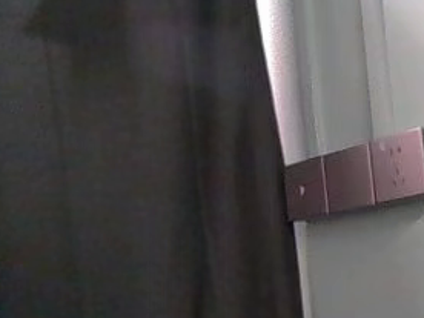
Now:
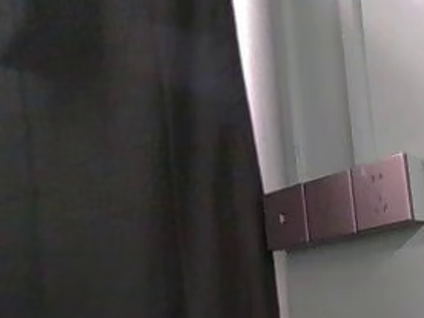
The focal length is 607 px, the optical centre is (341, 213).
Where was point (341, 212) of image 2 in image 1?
[360, 185]
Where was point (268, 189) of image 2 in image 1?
[288, 161]
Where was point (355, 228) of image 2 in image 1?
[374, 200]
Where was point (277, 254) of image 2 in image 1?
[297, 224]
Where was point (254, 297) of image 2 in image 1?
[275, 266]
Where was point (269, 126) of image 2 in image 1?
[289, 99]
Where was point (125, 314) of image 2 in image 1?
[152, 282]
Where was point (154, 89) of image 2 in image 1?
[177, 63]
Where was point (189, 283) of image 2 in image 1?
[213, 253]
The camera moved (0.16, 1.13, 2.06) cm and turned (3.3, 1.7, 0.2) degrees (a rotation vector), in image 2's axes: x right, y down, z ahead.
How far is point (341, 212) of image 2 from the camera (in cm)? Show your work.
Match in image 1: (360, 185)
Lens distortion: small
With the camera's turn undone = (360, 185) rotated by (-3.3, -1.7, -0.2) degrees = (342, 220)
Disparity in y = 220 - 212 = 8 px, too small to triangulate
Estimated depth ≈ 81.8 cm
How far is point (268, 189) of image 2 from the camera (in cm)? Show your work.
Match in image 1: (288, 161)
Lens distortion: small
With the camera's turn undone = (288, 161) rotated by (-3.3, -1.7, -0.2) degrees = (270, 196)
Disparity in y = 196 - 189 = 7 px, too small to triangulate
Estimated depth ≈ 93.5 cm
